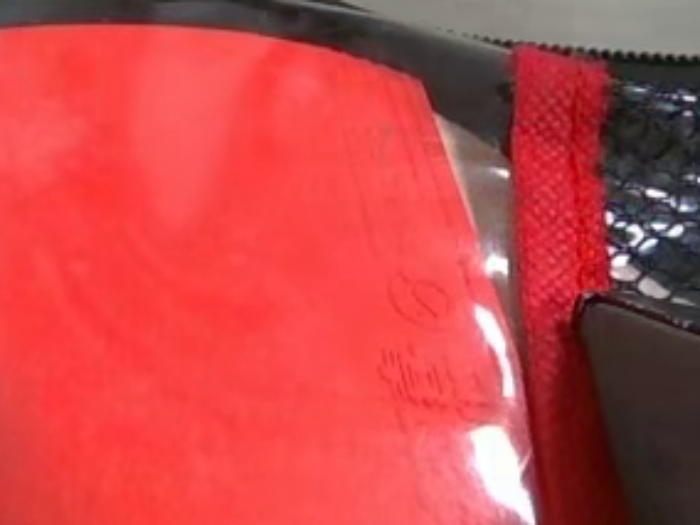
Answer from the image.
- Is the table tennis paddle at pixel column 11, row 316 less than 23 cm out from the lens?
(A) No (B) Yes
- (B) Yes
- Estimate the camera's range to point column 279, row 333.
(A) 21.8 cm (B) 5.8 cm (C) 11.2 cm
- (C) 11.2 cm
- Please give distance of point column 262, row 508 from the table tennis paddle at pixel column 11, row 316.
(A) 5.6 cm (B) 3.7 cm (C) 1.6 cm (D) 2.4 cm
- (B) 3.7 cm
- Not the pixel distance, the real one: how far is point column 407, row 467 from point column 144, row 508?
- 2.8 cm
